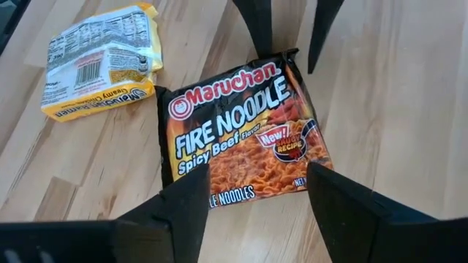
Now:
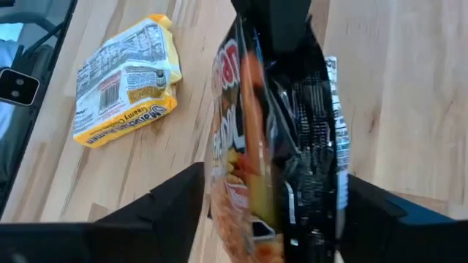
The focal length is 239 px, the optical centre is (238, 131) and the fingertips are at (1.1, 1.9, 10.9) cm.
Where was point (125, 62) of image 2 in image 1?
[109, 43]
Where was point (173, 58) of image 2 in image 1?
[157, 48]
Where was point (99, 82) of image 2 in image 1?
[77, 58]
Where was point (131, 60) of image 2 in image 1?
[115, 42]
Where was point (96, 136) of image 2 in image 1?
[67, 110]
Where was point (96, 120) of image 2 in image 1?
[71, 94]
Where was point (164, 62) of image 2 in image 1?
[147, 49]
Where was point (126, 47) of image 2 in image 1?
[110, 29]
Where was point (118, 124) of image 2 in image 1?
[94, 101]
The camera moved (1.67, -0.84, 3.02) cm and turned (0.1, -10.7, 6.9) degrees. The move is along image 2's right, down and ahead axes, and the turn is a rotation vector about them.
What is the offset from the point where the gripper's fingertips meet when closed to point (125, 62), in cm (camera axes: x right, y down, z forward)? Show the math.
Match in image 1: (109, 43)
Lens distortion: small
Corrected for the turn = (109, 43) rotated by (-0.1, 10.7, -6.9) degrees = (153, 63)
Shift in x = 153 − 125 = 28 px
Pixels from centre = 153 − 238 = -85 px
Depth = (focal length × move right − pixels from centre × move ahead) ÷ shift = (239 × 1.67 − (-85) × 3.02) ÷ 28 = (399.13 − (-256.7)) ÷ 28 = 655.83 ÷ 28 = 23.4 cm
Right of the camera ≈ -11.3 cm
Down from the camera ≈ -6.9 cm
Offset = (right, down, depth) − fingertips = (-11.3, -6.9, 23.4) − (1.1, 1.9, 10.9) = (-12.4, -8.8, 12.5) cm
Between the fingers? no
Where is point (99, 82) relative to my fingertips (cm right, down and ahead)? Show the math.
Match in image 1: (77, 58)
Lens distortion: small
Corrected for the turn = (77, 58) rotated by (-0.1, 10.7, -6.9) degrees = (129, 81)
Shift in x = 129 − 99 = 30 px
Pixels from centre = 129 − 238 = -109 px
Depth = (focal length × move right − pixels from centre × move ahead) ÷ shift = (239 × 1.67 − (-109) × 3.02) ÷ 30 = (399.13 − (-329.18)) ÷ 30 = 728.31 ÷ 30 = 24.3 cm
Right of the camera ≈ -14.4 cm
Down from the camera ≈ -5.0 cm
Offset = (right, down, depth) − fingertips = (-14.4, -5.0, 24.3) − (1.1, 1.9, 10.9) = (-15.5, -6.9, 13.4) cm
Between the fingers? no
